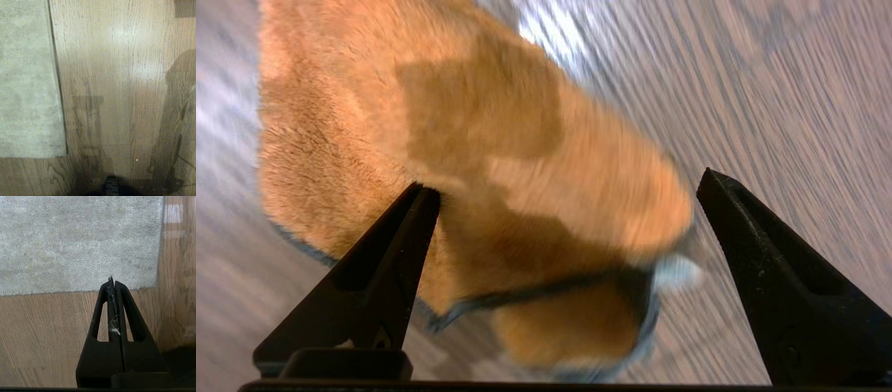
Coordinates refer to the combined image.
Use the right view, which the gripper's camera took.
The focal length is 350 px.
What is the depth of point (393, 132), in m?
0.117
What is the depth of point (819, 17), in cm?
14.7
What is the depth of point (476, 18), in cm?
12.2
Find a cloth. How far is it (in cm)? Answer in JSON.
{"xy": [479, 179], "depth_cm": 12.4}
